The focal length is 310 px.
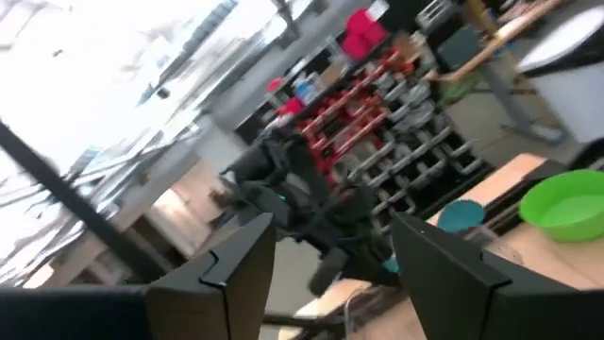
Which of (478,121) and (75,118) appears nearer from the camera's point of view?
(478,121)

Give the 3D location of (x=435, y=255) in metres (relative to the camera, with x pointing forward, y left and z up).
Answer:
(0.077, -0.033, -0.021)

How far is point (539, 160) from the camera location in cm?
61.9

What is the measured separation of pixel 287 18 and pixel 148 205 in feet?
10.619

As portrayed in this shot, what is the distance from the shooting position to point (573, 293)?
0.140 ft

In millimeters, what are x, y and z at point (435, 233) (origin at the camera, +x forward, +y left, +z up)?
(85, -37, -17)

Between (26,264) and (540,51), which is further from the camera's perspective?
(26,264)

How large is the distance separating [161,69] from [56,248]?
2.682 metres

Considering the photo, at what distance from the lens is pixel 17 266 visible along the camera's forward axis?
375.8 centimetres

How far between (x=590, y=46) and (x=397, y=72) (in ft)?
3.060

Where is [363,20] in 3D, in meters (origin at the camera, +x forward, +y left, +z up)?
(1.969, -0.389, 0.982)

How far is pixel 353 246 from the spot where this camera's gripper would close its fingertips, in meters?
0.291

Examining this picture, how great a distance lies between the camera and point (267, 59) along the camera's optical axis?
425.3 centimetres

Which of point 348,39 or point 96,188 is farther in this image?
point 96,188

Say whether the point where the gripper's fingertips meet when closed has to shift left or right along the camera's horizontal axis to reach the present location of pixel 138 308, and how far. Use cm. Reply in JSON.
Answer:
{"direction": "left", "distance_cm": 3.0}

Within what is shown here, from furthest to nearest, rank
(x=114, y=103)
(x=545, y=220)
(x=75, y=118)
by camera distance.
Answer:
(x=114, y=103) > (x=75, y=118) > (x=545, y=220)

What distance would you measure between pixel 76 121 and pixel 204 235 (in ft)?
7.124

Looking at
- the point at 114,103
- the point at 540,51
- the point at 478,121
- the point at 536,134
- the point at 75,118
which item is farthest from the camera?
the point at 114,103

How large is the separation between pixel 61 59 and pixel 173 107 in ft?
4.772

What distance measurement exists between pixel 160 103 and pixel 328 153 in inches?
117.01

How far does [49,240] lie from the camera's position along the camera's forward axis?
3.868 metres

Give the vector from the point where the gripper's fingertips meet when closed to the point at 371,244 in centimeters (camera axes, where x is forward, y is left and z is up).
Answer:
(30.0, -8.0, -7.7)

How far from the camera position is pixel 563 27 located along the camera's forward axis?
1698 mm

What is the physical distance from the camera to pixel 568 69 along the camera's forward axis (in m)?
1.556

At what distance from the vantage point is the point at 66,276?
400.0 cm

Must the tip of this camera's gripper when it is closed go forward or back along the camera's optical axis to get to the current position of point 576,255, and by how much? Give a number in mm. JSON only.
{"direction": "forward", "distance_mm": 315}

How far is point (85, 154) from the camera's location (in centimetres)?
398.0
